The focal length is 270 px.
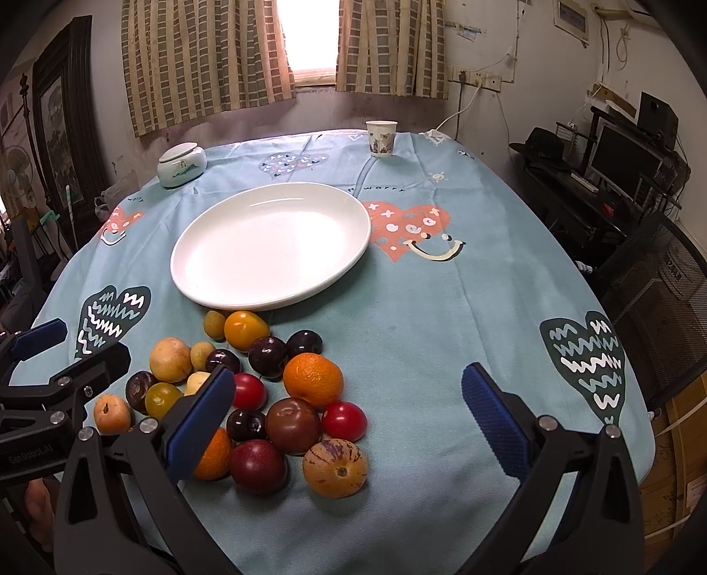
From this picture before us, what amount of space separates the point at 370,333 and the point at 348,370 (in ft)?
0.139

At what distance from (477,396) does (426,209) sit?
34.8 cm

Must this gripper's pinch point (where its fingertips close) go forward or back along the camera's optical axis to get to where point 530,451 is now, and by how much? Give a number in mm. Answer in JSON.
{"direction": "back", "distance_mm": 75}

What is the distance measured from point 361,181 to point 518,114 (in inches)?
45.93

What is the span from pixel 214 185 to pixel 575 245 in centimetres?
128.5

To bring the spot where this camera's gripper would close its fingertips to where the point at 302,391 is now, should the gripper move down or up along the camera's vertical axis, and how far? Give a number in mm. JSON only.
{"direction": "down", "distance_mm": 35}

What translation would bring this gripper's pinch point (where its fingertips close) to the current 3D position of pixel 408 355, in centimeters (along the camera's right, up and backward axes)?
(4.9, -2.1, -9.9)

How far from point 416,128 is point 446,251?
105.0 cm

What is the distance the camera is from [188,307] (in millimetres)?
272

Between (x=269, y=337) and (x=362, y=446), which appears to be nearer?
(x=362, y=446)

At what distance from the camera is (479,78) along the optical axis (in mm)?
871

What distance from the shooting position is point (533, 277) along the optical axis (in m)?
0.282

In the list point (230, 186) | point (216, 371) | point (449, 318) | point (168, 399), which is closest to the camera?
point (216, 371)

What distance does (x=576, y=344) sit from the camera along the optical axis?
209 mm

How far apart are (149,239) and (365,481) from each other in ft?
1.575

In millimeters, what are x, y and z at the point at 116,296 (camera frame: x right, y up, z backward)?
(-335, -10, -283)

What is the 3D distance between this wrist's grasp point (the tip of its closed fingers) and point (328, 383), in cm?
6.0

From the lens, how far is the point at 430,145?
0.619 metres

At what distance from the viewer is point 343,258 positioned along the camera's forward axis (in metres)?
0.305

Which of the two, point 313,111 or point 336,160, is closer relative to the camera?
point 336,160

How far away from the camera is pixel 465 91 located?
3.033 ft

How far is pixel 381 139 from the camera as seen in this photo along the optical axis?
540 mm

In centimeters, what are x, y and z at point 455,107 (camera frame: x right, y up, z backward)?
(49.0, 83.9, -98.6)

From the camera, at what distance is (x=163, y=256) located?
13.39 inches

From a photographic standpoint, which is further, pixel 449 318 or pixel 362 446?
pixel 449 318

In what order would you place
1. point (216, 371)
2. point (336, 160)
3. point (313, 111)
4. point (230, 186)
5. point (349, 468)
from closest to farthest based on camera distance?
point (216, 371) → point (349, 468) → point (230, 186) → point (336, 160) → point (313, 111)

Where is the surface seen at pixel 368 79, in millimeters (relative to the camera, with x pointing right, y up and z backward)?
(75, 837, -850)
